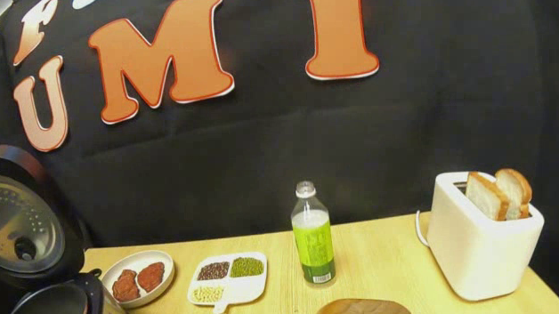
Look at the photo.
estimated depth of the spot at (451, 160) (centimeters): 58.9
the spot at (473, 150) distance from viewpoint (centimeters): 57.2
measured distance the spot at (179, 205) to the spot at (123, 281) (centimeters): 27.4
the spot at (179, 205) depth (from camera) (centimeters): 71.6
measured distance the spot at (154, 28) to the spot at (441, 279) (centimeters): 86.4
